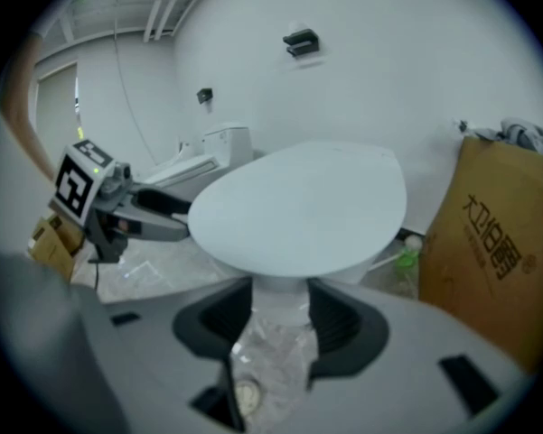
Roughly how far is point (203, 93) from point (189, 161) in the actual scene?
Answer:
About 94.0 cm.
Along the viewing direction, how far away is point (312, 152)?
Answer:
Around 39.6 cm.
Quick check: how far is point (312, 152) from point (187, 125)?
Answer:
About 235.9 cm, straight-line.
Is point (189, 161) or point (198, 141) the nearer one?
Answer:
Point (189, 161) sits closer.
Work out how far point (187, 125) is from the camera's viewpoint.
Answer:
Depth: 173.7 cm.
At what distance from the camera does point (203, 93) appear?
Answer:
It's about 103.8 cm away.
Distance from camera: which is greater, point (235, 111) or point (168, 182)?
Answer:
Point (235, 111), it's more distant.
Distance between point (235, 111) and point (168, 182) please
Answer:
Looks like 88.4 cm.
